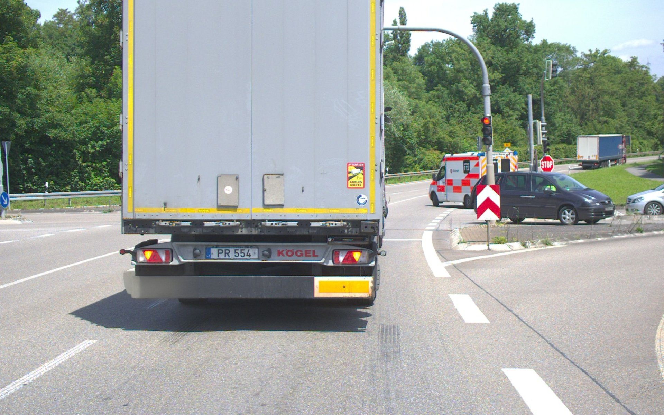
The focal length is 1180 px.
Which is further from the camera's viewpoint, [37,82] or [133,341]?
[37,82]

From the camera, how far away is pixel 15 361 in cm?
989

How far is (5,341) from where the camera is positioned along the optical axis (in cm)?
1115

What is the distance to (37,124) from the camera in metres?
62.1

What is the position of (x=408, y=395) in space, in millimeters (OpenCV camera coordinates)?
(566, 1376, 8530)

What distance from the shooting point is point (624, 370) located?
31.6 ft

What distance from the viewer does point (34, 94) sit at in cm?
6271

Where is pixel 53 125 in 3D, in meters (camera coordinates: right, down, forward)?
(-14.62, -4.12, 62.74)

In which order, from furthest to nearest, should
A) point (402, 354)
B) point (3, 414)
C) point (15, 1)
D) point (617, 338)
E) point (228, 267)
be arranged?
point (15, 1), point (228, 267), point (617, 338), point (402, 354), point (3, 414)

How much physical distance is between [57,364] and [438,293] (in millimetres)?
7009

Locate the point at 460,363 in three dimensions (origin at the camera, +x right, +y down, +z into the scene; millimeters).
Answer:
(1080, 1317, 9807)

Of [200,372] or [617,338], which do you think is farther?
[617,338]

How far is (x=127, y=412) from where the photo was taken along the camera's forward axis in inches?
307

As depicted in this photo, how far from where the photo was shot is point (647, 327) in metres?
12.3

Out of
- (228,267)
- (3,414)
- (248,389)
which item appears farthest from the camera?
(228,267)

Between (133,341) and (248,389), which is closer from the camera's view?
(248,389)

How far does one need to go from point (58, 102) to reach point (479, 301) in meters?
52.6

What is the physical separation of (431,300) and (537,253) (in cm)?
939

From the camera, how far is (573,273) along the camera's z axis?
19.4 m

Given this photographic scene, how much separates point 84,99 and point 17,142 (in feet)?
48.8

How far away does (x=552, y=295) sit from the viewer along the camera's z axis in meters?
15.8

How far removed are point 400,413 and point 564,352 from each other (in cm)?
322

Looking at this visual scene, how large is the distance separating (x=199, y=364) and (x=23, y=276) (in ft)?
31.7
